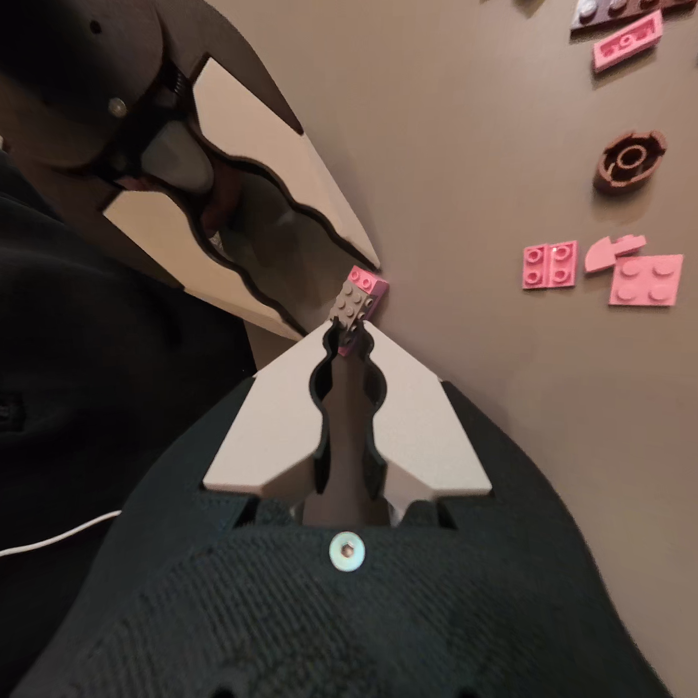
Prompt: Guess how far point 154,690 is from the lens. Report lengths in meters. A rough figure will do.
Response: about 0.04 meters

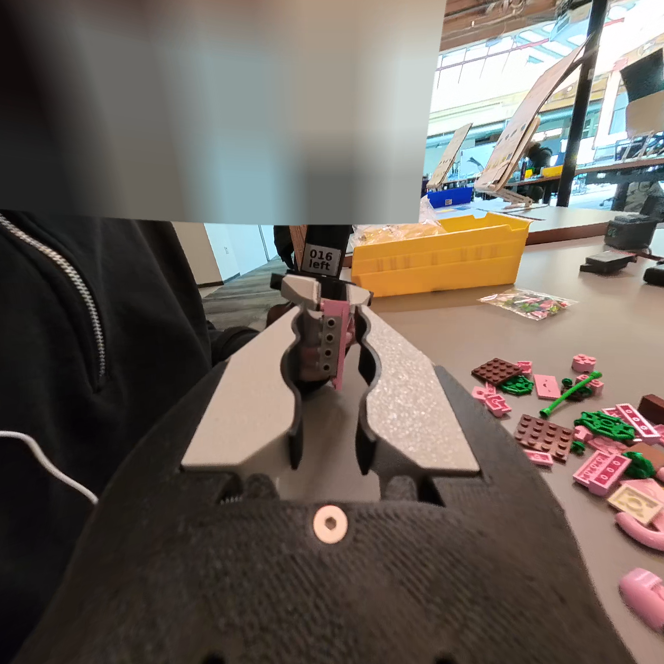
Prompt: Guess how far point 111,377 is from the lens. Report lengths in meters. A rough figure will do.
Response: about 0.19 meters

